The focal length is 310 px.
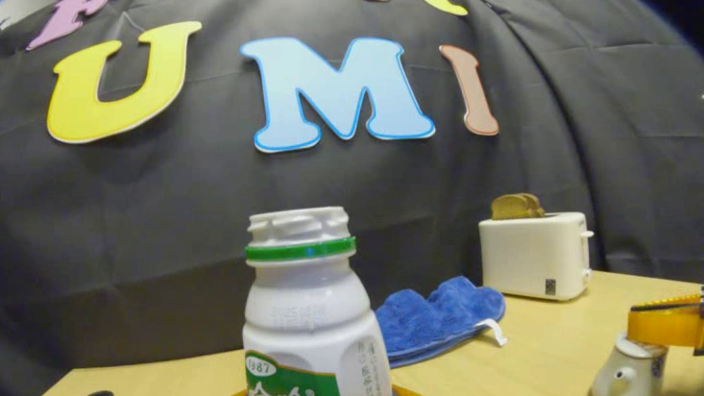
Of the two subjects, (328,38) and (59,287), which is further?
(328,38)

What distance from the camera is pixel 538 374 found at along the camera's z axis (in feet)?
0.782

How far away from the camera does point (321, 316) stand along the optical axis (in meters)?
0.084

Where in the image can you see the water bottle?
(315,378)

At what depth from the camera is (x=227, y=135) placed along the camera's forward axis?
51.4cm

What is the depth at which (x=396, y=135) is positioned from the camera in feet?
1.990

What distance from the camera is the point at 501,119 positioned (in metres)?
0.713

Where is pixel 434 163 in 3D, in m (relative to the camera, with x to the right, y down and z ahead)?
(0.170, -0.085, 0.620)

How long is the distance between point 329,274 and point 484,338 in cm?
39.0

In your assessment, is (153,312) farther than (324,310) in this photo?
Yes

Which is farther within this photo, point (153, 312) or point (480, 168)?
point (480, 168)

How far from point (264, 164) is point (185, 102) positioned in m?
0.219

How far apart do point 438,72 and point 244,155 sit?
20.09 inches

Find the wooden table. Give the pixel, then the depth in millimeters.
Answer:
(546, 387), 207 millimeters

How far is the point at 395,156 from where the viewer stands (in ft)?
1.954

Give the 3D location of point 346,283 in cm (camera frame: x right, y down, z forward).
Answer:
(-0.2, 3.1, 9.5)

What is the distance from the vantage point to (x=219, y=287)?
459mm

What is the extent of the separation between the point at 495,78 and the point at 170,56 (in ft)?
2.588

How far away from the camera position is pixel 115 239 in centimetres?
41.4
